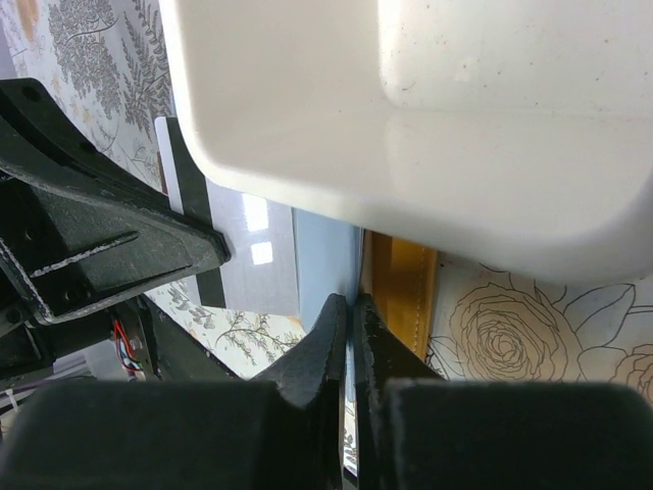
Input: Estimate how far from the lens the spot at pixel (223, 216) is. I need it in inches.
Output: 7.3
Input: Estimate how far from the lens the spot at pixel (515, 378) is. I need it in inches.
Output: 5.0
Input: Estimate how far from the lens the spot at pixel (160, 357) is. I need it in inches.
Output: 15.9
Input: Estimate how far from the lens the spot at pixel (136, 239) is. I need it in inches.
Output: 7.4
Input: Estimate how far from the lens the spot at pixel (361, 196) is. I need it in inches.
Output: 2.5
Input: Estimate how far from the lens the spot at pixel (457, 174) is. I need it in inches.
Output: 2.6
